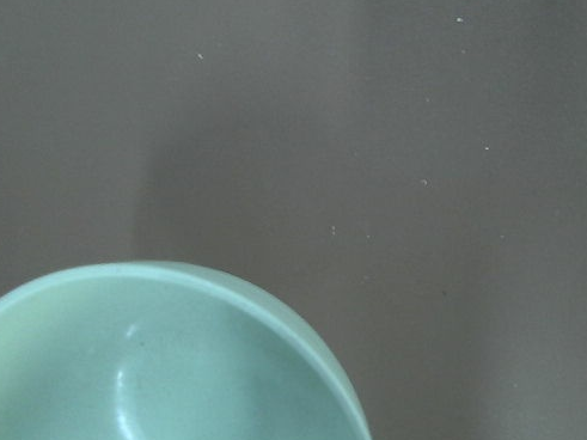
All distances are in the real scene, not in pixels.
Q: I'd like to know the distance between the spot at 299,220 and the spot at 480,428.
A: approximately 13.8 cm
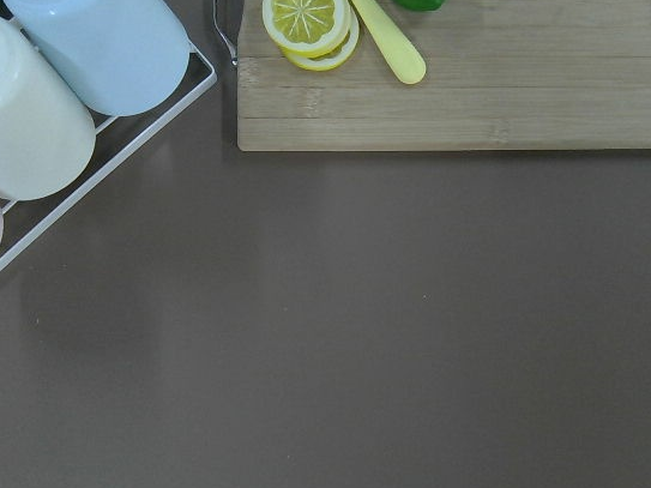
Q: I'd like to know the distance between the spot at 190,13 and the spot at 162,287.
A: approximately 20.4 cm
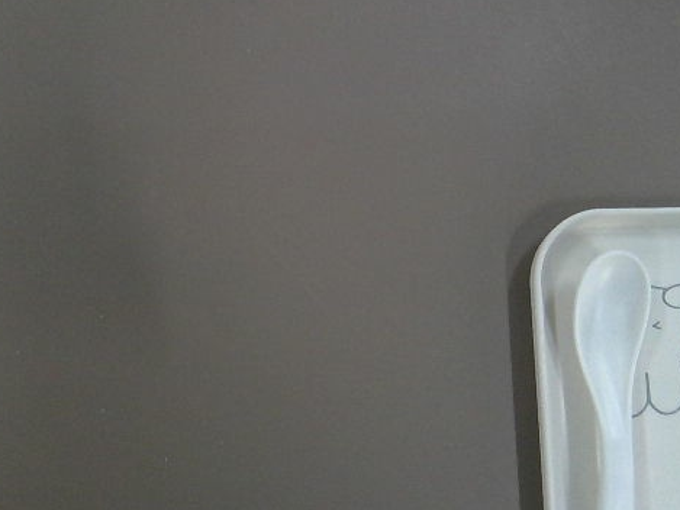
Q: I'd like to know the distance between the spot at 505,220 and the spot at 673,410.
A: approximately 12.2 cm
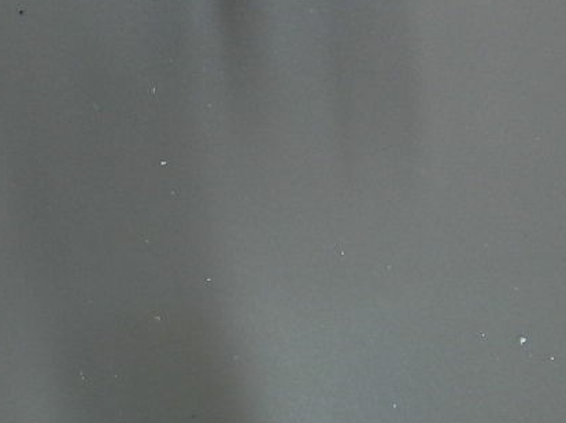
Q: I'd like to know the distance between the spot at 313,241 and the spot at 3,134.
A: approximately 17.0 cm
